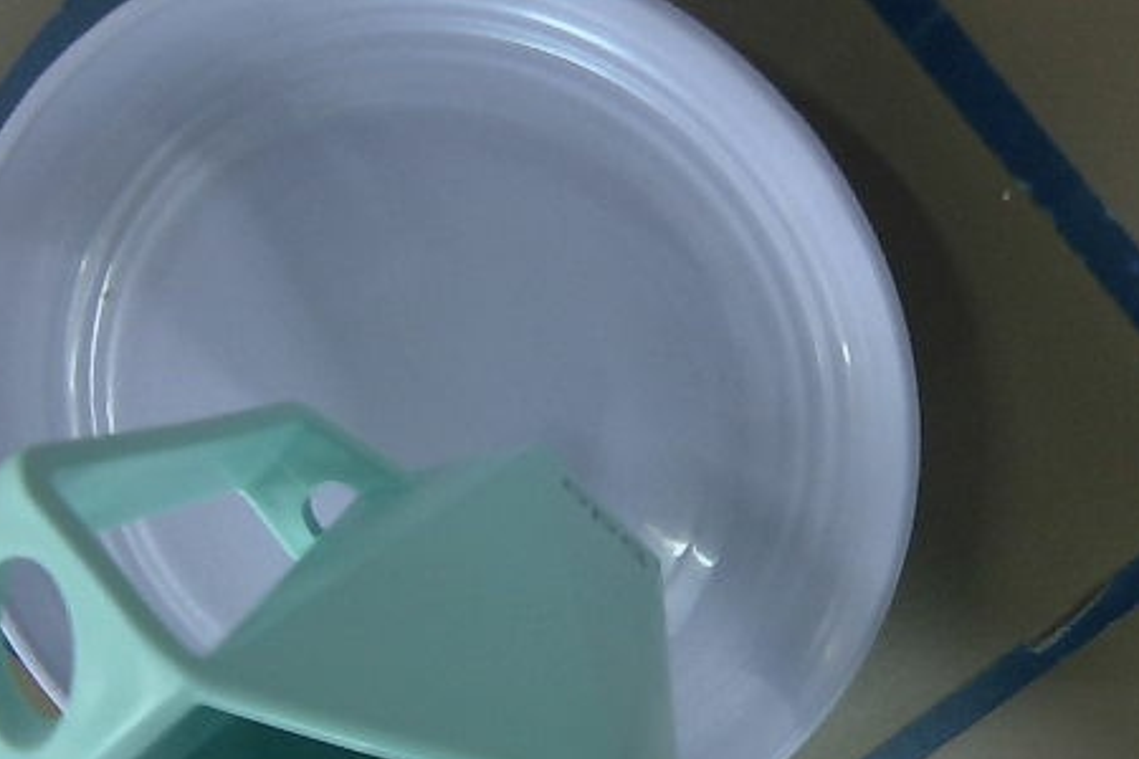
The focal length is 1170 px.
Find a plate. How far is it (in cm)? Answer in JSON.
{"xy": [441, 188], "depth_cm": 24.0}
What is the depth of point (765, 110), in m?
0.214
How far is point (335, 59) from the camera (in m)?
0.225
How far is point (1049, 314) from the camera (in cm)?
24.2
